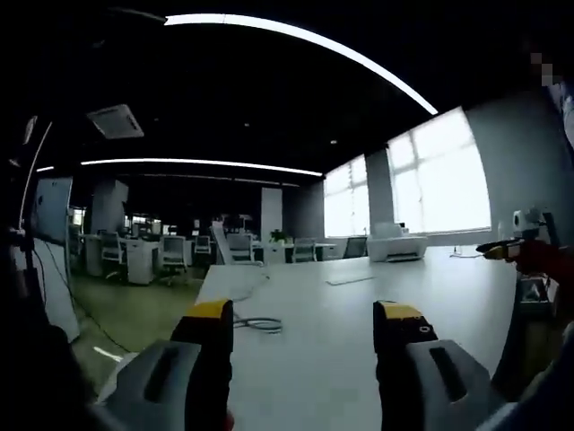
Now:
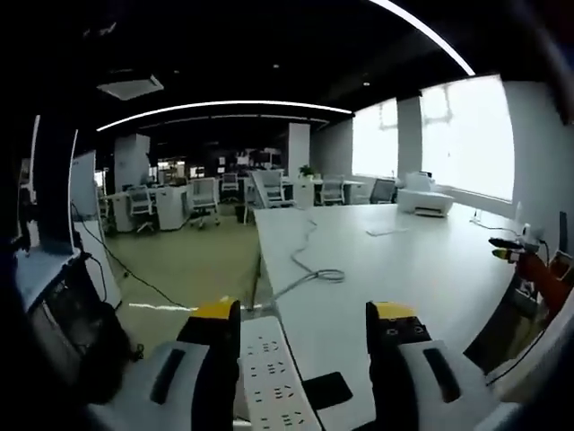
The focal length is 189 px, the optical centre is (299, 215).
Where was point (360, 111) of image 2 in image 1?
[330, 173]
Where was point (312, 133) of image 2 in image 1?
[284, 198]
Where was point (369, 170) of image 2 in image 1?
[341, 231]
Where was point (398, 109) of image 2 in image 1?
[367, 164]
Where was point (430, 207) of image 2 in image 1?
[403, 253]
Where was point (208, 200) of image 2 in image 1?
[178, 259]
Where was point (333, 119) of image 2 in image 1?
[304, 183]
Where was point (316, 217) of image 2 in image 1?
[273, 272]
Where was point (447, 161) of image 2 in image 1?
[420, 207]
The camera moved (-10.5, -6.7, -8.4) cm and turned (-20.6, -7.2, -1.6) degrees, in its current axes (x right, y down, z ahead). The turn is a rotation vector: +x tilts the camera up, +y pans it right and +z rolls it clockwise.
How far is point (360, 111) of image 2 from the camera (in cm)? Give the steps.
In image 1: (330, 173)
Lens distortion: too large to triangulate
Estimated depth ≈ 423.4 cm
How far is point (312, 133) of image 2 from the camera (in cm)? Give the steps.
In image 1: (284, 198)
Lens distortion: too large to triangulate
Estimated depth ≈ 655.6 cm
